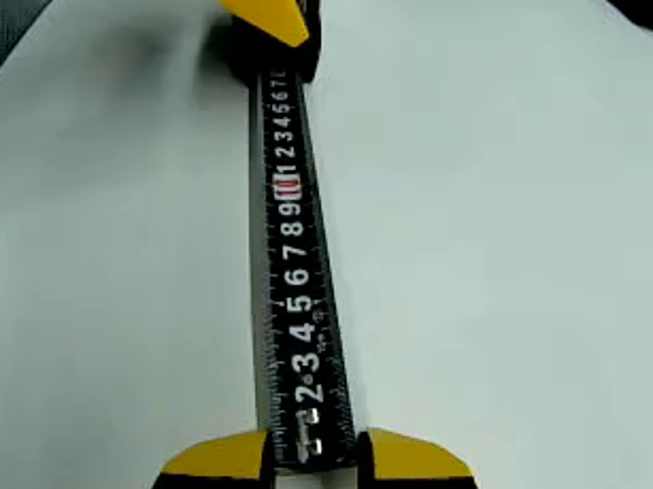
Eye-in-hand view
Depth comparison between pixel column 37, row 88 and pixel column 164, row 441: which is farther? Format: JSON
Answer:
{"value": "pixel column 37, row 88"}
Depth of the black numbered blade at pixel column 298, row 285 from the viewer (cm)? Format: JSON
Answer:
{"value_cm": 14.7}
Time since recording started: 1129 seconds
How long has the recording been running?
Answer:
1129 seconds
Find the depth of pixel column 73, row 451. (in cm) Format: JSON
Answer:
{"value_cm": 12.2}
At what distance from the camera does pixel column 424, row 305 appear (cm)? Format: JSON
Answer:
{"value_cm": 16.1}
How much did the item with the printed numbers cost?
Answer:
Can't tell from the photo.
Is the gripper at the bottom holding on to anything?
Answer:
It appears to be holding the end of a black measuring tape between its fingers.
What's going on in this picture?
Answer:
A black tape measure with white numbers is stretched out over a pale surface, running from a black and yellow object at the top to yellow-tipped gripper fingers at the bottom.
